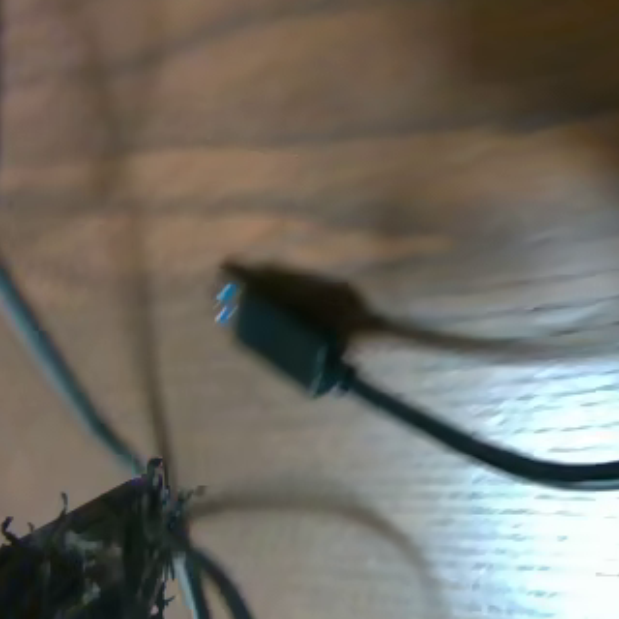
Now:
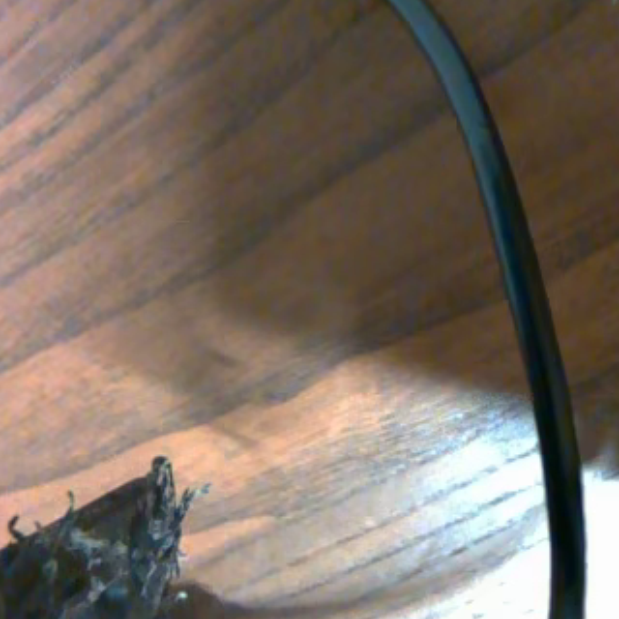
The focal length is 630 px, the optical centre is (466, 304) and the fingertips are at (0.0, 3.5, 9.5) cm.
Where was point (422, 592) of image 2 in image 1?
[567, 352]
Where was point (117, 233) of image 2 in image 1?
out of view
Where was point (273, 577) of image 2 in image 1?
[432, 299]
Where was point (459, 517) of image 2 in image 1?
out of view
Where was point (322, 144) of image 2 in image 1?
out of view
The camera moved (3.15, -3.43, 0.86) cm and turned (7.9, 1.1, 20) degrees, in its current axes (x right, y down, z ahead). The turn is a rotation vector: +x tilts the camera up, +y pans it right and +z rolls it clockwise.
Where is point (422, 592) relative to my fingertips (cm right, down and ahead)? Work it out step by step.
In image 1: (567, 352)
Lens distortion: small
Without the rotation = (567, 352) rotated by (-7.9, -1.1, -20) degrees = (582, 403)
Parallax in y = 403 - 592 = -189 px
Pixels from centre = 403 - 304 = 99 px
Depth = (focal length * move down - pixels from centre * move ahead) / parallax = (630 * (-3.43) - 99 * 0.86) / (-189) = (-2160.9 - 85.14) / (-189) = -2246.04 / (-189) = 11.9 cm
Right of the camera = (x - centre x) * depth / focal length = (422 - 466) * 11.9 / 630 = -0.8 cm
Down from the camera = (y - centre y) * depth / focal length = (592 - 304) * 11.9 / 630 = 5.4 cm
From the fingertips = (right, down, depth) - fingertips = (-0.8, 5.4, 11.9) - (0.0, 3.5, 9.5) = (-0.8, 1.9, 2.4) cm
Between the fingers? no
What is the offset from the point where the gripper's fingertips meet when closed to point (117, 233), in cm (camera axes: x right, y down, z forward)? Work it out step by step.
In image 1: out of view, so can't triangulate
Depth by eye ≈ 11.5 cm
Right of the camera = (x - centre x) * depth / focal length = (117 - 466) * 11.5 / 630 = -6.4 cm
Down from the camera = (y - centre y) * depth / focal length = (233 - 304) * 11.5 / 630 = -1.3 cm
From the fingertips = (right, down, depth) - fingertips = (-6.4, -1.3, 11.5) - (0.0, 3.5, 9.5) = (-6.4, -4.8, 2.0) cm
Between the fingers? no
